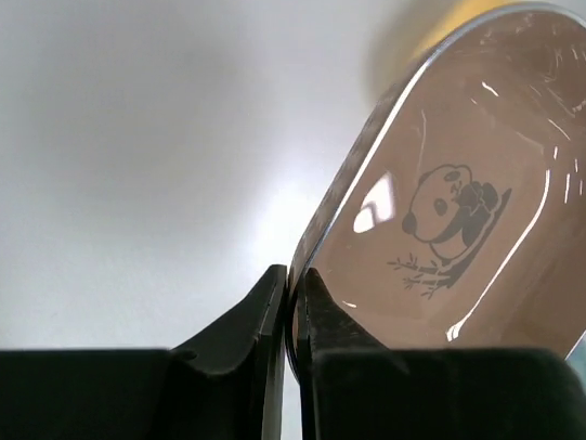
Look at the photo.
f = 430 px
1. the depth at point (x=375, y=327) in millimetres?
175 millimetres
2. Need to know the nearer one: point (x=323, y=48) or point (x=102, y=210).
point (x=102, y=210)
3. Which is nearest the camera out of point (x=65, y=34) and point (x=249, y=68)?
point (x=65, y=34)
